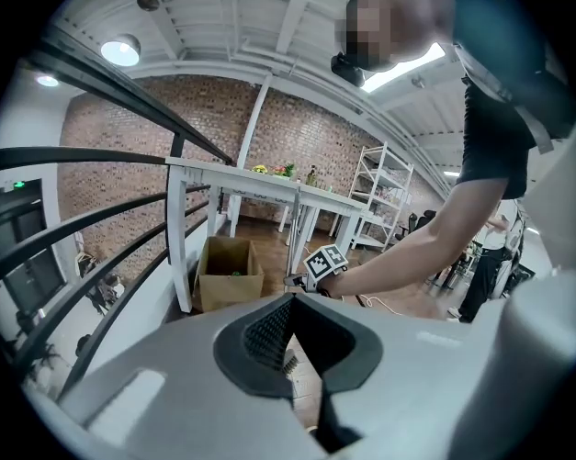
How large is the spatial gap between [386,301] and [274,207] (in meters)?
2.070

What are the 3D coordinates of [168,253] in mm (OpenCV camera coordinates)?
(-750, 152, 716)

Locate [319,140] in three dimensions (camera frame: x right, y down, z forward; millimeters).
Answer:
(548, -1586, 2183)

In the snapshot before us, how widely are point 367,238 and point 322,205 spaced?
2.708 metres

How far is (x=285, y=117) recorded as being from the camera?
1.915 meters

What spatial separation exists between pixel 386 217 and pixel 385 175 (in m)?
1.114

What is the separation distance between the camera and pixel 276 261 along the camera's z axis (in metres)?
1.387

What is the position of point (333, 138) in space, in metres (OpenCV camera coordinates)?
(0.822, -1.696, 2.213)

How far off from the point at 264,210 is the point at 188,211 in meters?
1.470

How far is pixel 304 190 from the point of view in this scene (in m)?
0.471

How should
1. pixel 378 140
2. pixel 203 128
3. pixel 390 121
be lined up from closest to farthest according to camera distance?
1. pixel 203 128
2. pixel 390 121
3. pixel 378 140

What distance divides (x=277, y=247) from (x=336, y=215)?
161.3cm

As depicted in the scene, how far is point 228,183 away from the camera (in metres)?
0.442

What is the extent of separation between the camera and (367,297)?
1123 millimetres

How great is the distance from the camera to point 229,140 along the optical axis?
6.143 ft

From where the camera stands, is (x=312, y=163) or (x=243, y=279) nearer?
(x=243, y=279)

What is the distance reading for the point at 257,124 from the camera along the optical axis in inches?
73.71

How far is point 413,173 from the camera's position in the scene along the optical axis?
2.986 meters

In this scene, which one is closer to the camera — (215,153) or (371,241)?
(215,153)

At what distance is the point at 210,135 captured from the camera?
69.76 inches

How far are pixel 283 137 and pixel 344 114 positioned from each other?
1309mm

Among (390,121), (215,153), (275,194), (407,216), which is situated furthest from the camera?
(407,216)

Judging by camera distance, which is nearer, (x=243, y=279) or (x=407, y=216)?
(x=243, y=279)
